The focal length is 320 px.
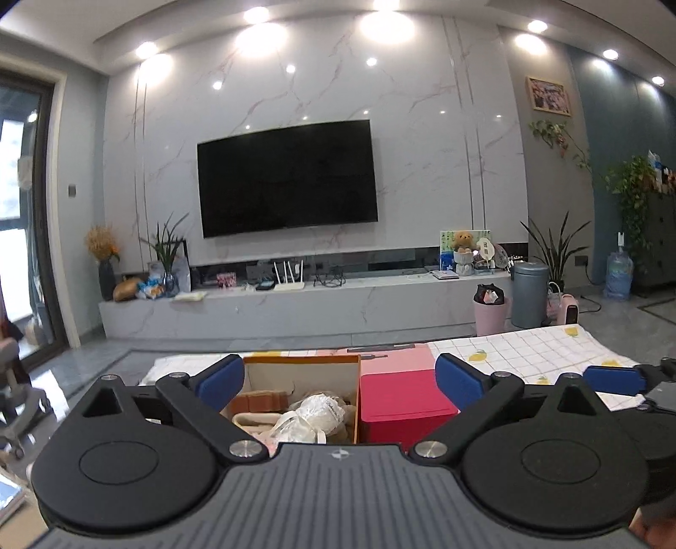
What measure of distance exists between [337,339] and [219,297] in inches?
31.61

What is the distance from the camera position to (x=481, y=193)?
1.98 metres

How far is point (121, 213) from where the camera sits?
2.10 metres

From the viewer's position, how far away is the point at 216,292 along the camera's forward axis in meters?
2.06

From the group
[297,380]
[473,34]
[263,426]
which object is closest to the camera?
[263,426]

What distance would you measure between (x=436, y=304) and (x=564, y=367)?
4.415 ft

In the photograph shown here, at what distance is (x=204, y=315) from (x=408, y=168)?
167.2 cm

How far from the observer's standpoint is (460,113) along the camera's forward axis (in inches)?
73.23

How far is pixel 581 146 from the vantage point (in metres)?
1.84

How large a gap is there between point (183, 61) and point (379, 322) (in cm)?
250.1

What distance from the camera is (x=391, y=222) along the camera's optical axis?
205.4cm

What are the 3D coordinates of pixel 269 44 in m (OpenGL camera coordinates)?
(-0.509, 1.748, -1.794)

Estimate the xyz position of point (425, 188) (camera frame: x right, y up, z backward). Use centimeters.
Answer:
(58.2, 62.9, -199.1)

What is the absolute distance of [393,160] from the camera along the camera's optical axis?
1.96 metres

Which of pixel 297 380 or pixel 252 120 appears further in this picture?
pixel 252 120

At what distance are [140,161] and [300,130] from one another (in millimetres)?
1339

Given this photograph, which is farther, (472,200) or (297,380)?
(472,200)

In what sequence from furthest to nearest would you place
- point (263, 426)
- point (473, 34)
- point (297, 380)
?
1. point (473, 34)
2. point (297, 380)
3. point (263, 426)

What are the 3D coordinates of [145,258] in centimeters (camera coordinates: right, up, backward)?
(-153.3, 19.1, -217.5)

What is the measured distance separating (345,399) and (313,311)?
141.6 centimetres

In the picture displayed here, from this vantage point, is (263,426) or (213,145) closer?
(263,426)

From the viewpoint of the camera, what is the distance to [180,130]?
195.2cm

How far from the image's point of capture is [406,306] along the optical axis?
190.0 cm
